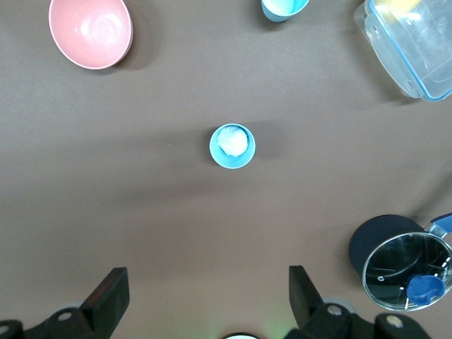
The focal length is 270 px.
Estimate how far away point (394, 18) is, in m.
0.44
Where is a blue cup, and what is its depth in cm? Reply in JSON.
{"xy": [229, 162], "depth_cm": 52.1}
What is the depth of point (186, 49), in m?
0.49
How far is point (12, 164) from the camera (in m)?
0.57
